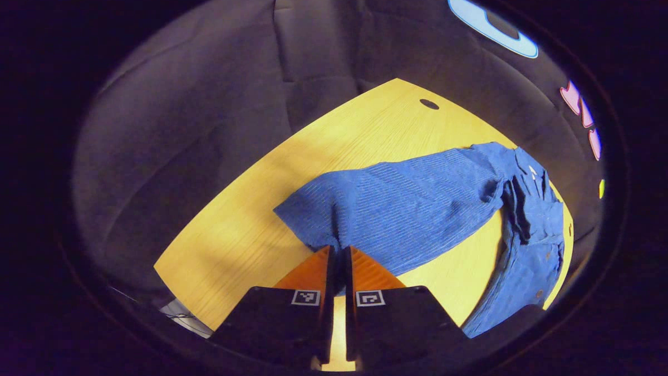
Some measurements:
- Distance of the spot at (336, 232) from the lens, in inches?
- Maybe 6.6 inches.
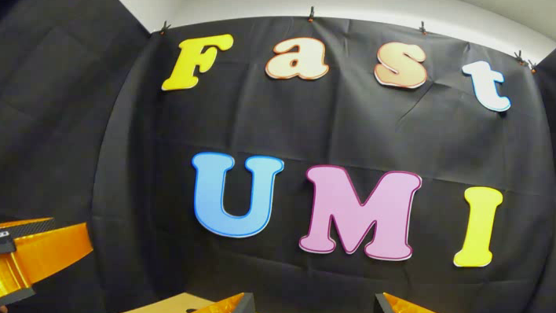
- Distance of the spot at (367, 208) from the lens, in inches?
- Maybe 29.7 inches.
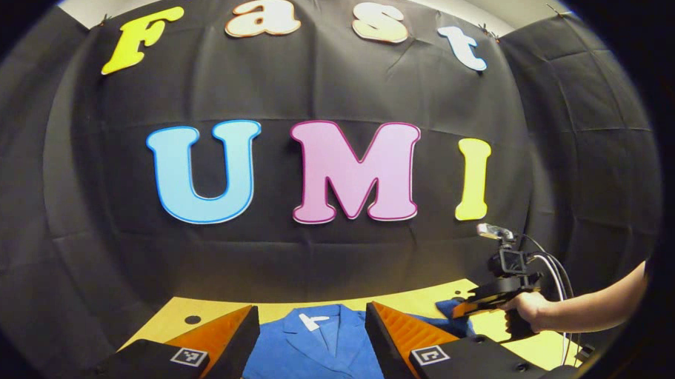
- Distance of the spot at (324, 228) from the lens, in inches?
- Maybe 24.6 inches.
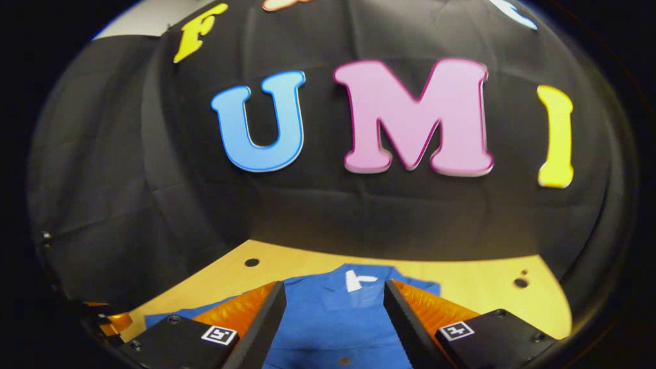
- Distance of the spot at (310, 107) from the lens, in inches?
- Maybe 20.4 inches.
